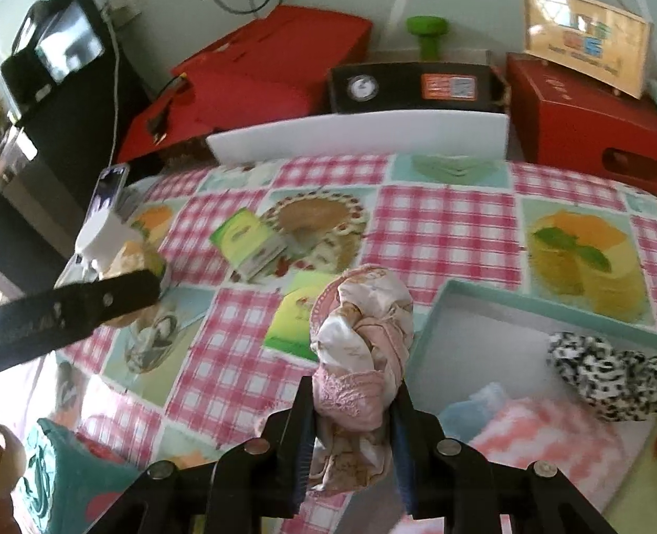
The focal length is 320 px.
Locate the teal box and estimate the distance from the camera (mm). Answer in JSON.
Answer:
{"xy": [453, 292], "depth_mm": 187}

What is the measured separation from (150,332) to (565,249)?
0.37 m

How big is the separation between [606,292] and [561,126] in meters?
0.22

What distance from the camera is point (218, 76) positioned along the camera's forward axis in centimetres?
35.6

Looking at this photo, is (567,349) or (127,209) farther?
(127,209)

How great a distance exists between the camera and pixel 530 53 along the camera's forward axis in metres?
0.35

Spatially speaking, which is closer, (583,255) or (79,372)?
(583,255)

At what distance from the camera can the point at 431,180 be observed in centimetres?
28.0

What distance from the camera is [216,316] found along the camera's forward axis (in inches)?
10.21

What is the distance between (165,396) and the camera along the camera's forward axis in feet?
0.73

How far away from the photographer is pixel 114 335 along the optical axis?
11.27 inches

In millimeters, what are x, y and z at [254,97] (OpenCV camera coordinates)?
(-96, -220, 368)

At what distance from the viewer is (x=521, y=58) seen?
0.38 metres

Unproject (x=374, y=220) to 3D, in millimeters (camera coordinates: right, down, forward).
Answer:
(39, -40, 271)

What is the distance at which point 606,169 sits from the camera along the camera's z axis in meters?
0.27

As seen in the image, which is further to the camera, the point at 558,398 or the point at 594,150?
the point at 594,150

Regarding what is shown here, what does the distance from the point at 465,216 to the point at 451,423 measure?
17.0 centimetres

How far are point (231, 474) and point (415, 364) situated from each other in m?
0.13
